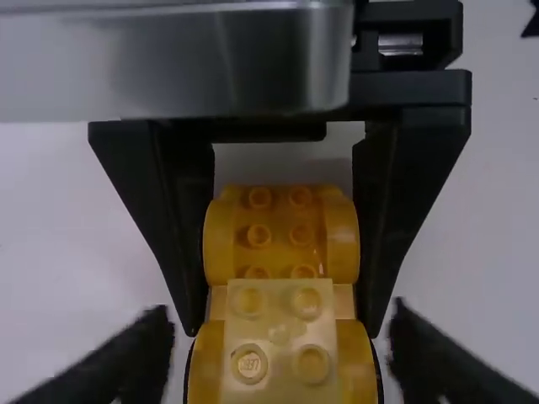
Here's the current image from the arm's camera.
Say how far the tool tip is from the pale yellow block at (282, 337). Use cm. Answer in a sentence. Distance from the claw tips to the pale yellow block at (282, 337) is estimated at 0.4 cm.
